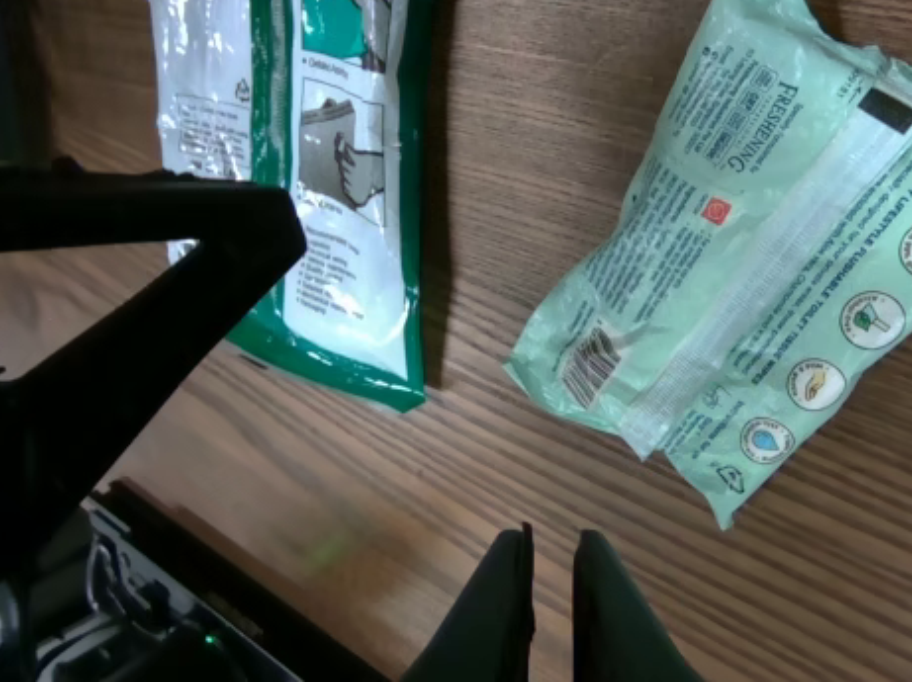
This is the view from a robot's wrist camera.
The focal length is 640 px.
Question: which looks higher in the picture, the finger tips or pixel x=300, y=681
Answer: The finger tips are higher in the picture.

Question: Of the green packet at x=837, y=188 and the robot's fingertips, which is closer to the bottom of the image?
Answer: The robot's fingertips are nearer the bottom of the image than the green packet at x=837, y=188.

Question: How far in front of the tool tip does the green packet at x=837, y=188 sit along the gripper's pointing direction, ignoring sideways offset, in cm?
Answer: 6.2 centimeters more.

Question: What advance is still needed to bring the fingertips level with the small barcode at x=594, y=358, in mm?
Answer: 84 millimeters or so.

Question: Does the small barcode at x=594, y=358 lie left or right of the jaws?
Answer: Confirmed: right.

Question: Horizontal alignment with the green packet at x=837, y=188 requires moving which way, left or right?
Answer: Right, I think.

